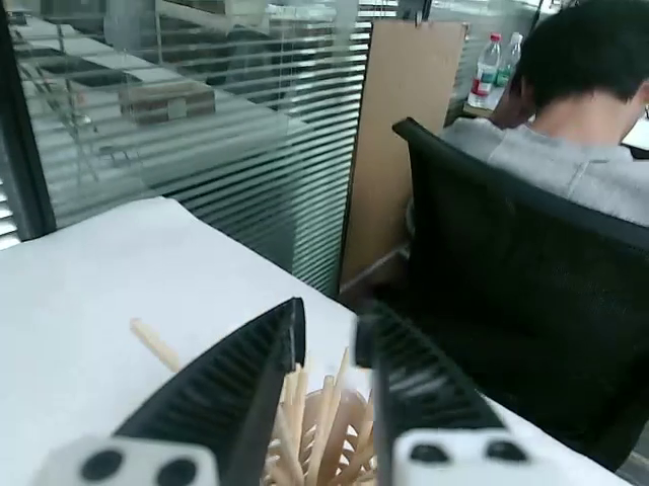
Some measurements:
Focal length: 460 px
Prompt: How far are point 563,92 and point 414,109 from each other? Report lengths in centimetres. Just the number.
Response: 57.6

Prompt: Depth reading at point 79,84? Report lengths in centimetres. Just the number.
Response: 62.4

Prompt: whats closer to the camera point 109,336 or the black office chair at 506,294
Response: point 109,336

